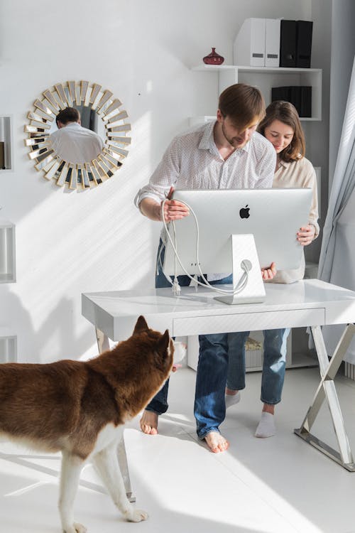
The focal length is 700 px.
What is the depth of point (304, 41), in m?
3.971
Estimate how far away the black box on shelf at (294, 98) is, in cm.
402.7
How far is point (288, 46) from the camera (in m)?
3.949
